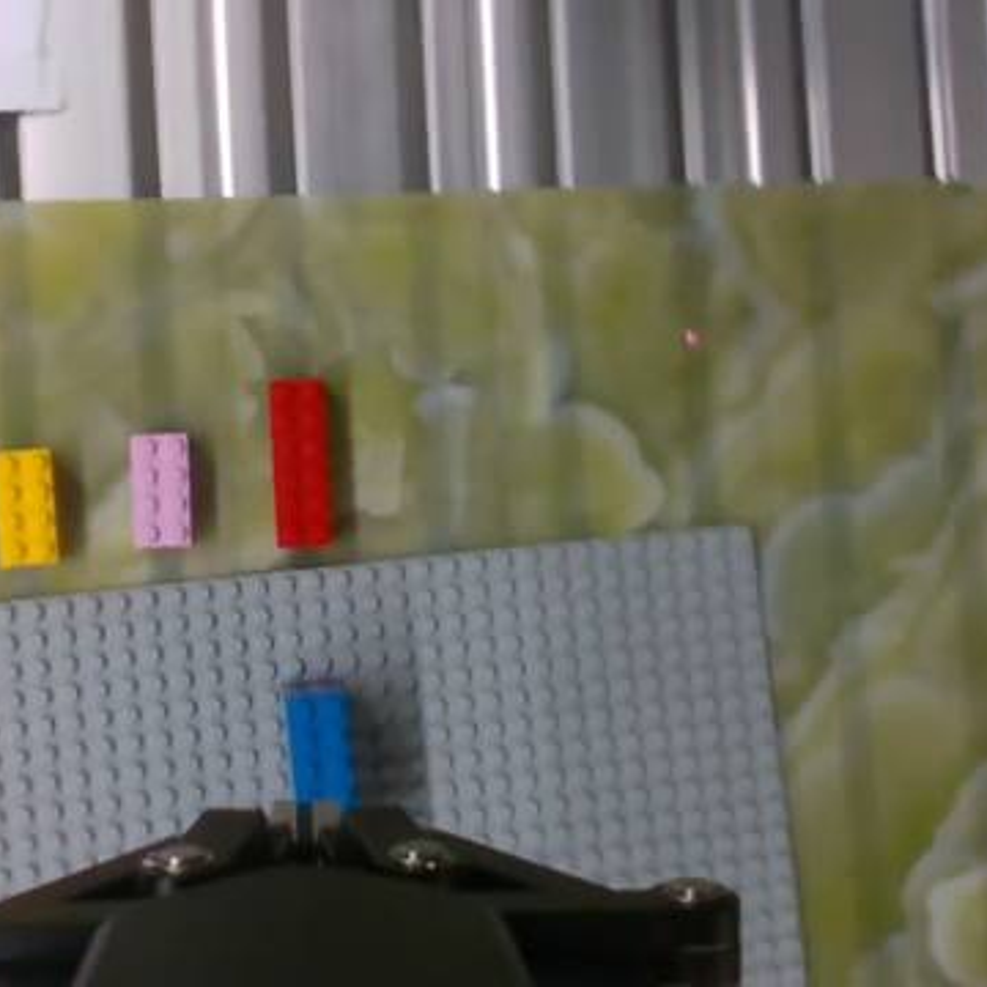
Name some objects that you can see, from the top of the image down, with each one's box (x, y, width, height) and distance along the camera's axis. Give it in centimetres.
1. red lego brick: [269, 378, 65, 170]; 34.6 cm
2. pink lego brick: [129, 433, 66, 115]; 34.6 cm

